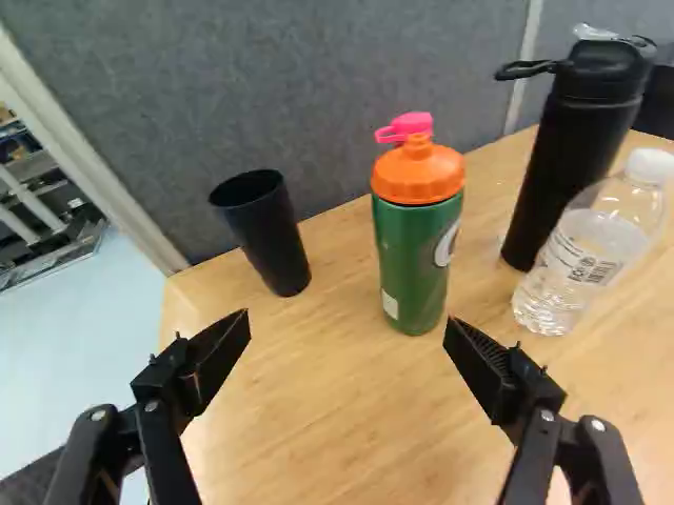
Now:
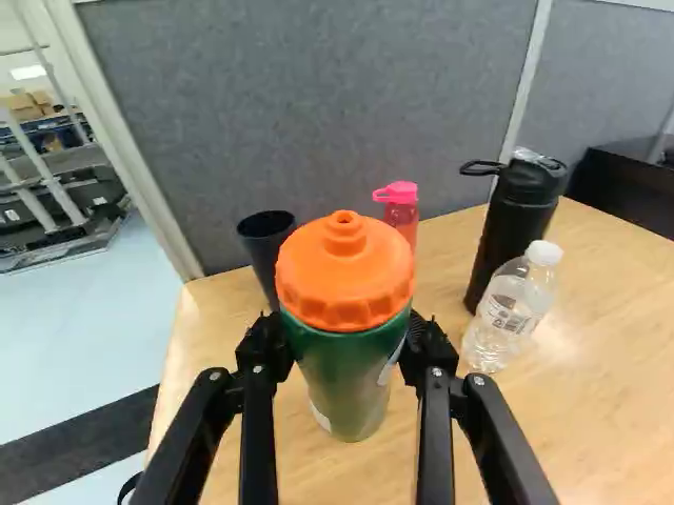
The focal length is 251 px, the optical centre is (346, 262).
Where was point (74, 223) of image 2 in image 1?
[54, 231]
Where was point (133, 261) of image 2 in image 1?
[124, 262]
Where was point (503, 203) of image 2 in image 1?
[568, 108]
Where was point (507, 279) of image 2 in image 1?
[589, 212]
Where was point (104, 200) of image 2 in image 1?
[80, 201]
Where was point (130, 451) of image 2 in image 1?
hidden
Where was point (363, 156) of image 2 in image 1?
[354, 92]
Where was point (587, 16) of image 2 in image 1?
out of view
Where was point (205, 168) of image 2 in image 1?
[158, 131]
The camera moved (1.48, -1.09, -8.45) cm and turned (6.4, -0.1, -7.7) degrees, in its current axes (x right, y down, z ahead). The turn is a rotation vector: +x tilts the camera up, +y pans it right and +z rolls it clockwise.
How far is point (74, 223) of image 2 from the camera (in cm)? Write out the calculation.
Same point in image 1: (54, 231)
Lens distortion: too large to triangulate
Depth ≈ 188.0 cm
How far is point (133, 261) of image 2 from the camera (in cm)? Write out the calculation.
Same point in image 1: (124, 262)
Lens distortion: small
Corrected for the turn = (124, 262) rotated by (-6.4, 0.1, 7.7) degrees = (125, 260)
Shift in x = 125 - 133 = -8 px, too small to triangulate
Depth ≈ 192.4 cm
